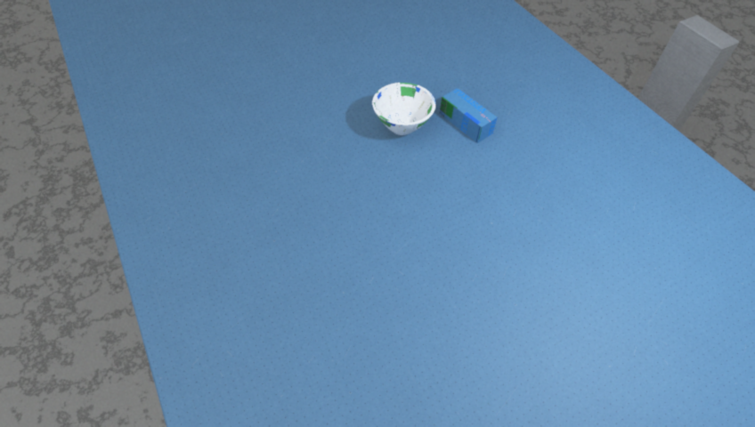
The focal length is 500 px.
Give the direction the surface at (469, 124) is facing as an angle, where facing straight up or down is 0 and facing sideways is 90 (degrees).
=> about 89 deg
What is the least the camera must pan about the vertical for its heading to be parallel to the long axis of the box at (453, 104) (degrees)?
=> about 40 deg
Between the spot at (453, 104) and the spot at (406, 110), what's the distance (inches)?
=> about 3in
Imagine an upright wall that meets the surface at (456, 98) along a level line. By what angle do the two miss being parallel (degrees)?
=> about 90 deg
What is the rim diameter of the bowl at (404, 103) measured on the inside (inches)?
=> about 4in
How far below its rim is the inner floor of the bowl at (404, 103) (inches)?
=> about 2in
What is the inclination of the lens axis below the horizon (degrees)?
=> about 53 deg
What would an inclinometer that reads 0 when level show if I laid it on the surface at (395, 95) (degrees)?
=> about 62 deg
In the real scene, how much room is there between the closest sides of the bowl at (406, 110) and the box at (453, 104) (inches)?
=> about 1in
